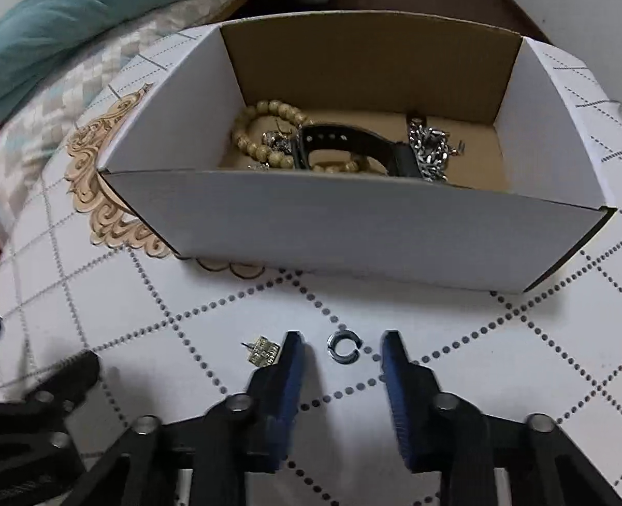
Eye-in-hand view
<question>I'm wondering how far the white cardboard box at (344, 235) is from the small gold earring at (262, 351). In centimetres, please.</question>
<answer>6.3 centimetres</answer>
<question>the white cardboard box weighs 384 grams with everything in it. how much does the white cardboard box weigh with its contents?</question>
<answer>384 grams</answer>
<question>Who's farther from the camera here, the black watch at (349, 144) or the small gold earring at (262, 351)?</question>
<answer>The black watch</answer>
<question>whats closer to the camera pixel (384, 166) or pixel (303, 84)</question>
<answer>Pixel (384, 166)</answer>
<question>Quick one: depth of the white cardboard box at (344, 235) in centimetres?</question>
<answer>11.0 centimetres</answer>
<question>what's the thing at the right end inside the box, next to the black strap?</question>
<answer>a silver metal chain</answer>
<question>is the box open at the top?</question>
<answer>yes, the box is open at the top.</answer>
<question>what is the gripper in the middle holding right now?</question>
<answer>nothing, its jaws are open</answer>
